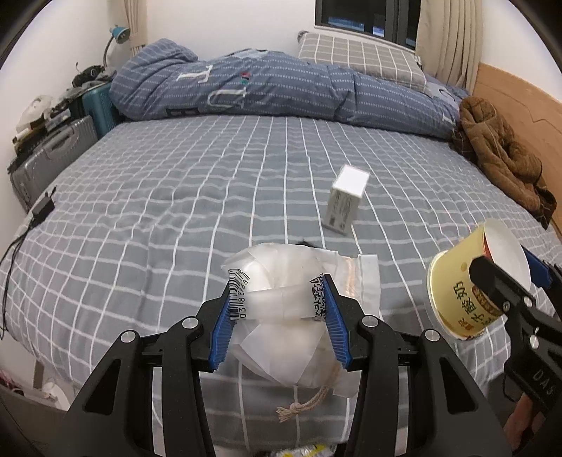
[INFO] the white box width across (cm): 4
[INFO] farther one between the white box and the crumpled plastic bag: white box
